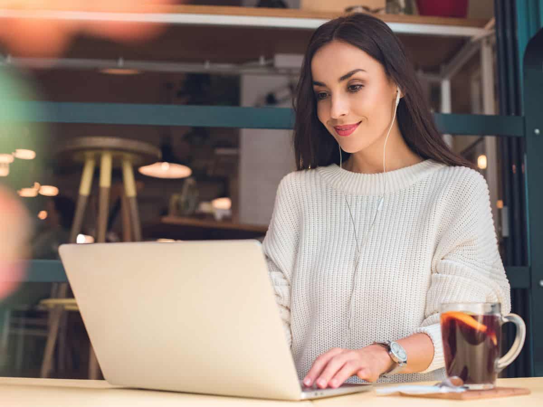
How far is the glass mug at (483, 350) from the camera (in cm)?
77.9
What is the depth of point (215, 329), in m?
0.79
